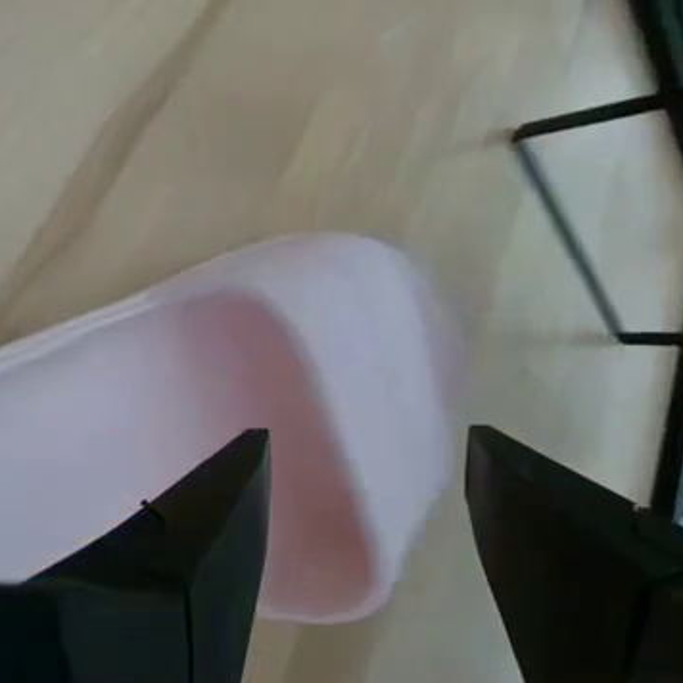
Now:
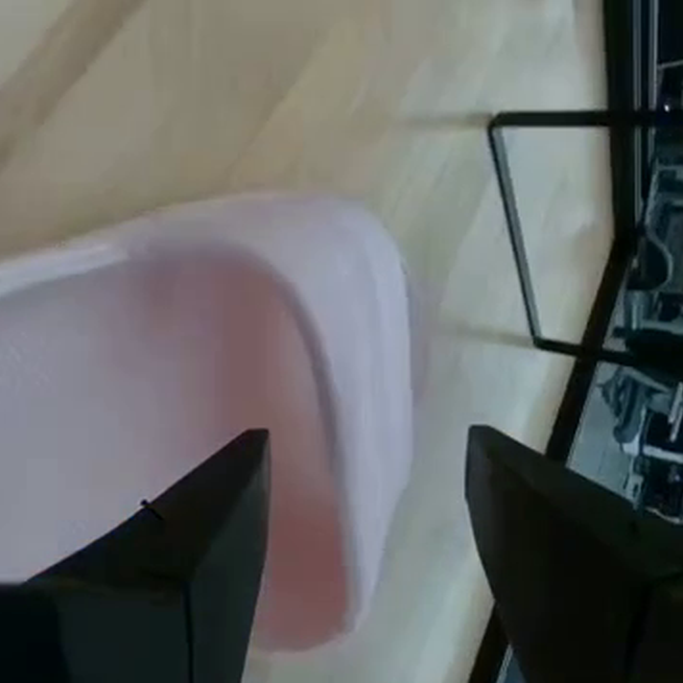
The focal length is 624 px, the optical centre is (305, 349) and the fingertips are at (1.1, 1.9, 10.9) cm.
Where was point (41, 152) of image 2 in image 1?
[95, 238]
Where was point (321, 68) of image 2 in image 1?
[323, 126]
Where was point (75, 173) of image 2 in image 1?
[124, 249]
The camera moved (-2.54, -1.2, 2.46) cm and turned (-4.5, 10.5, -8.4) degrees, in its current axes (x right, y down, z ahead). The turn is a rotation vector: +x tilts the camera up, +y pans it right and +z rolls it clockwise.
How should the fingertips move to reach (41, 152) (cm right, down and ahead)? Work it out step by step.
Match in image 1: (95, 238)
Lens distortion: small
Without the rotation = (95, 238) rotated by (4.5, -10.5, 8.4) degrees = (-23, 133)
Disparity in x = -23 - 41 = -64 px
Pixels from centre = -23 - 305 = -328 px
Depth = (focal length · move right - pixels from centre · move ahead) / disparity = (624 · (-2.54) - (-328) · 2.46) / (-64) = (-1584.96 - (-806.88)) / (-64) = -778.08 / (-64) = 12.2 cm
Right of the camera = (x - centre x) · depth / focal length = (41 - 305) · 12.2 / 624 = -5.2 cm
Down from the camera = (y - centre y) · depth / focal length = (152 - 349) · 12.2 / 624 = -3.9 cm
Offset = (right, down, depth) - fingertips = (-5.2, -3.9, 12.2) - (1.1, 1.9, 10.9) = (-6.3, -5.8, 1.3) cm
Between the fingers? no
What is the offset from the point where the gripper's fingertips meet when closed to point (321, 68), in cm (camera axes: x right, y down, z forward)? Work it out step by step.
Match in image 1: (323, 126)
Lens distortion: small
Without the rotation = (323, 126) rotated by (4.5, -10.5, 8.4) degrees = (245, 64)
Disparity in x = 245 - 321 = -76 px
Pixels from centre = 245 - 305 = -60 px
Depth = (focal length · move right - pixels from centre · move ahead) / disparity = (624 · (-2.54) - (-60) · 2.46) / (-76) = (-1584.96 - (-147.6)) / (-76) = -1437.36 / (-76) = 18.9 cm
Right of the camera = (x - centre x) · depth / focal length = (321 - 305) · 18.9 / 624 = 0.5 cm
Down from the camera = (y - centre y) · depth / focal length = (68 - 349) · 18.9 / 624 = -8.5 cm
Offset = (right, down, depth) - fingertips = (0.5, -8.5, 18.9) - (1.1, 1.9, 10.9) = (-0.6, -10.4, 8.0) cm
Between the fingers? no
